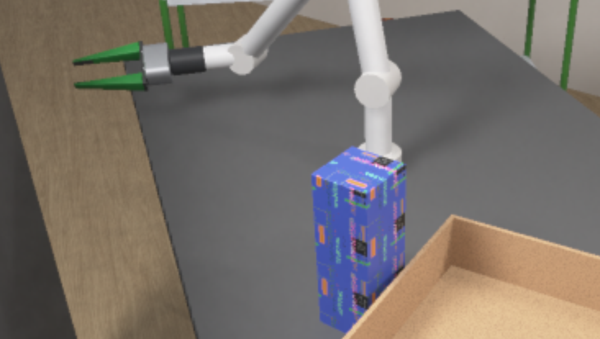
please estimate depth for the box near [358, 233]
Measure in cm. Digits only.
85

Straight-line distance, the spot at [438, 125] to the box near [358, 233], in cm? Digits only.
56

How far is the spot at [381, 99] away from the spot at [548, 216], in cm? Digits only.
28

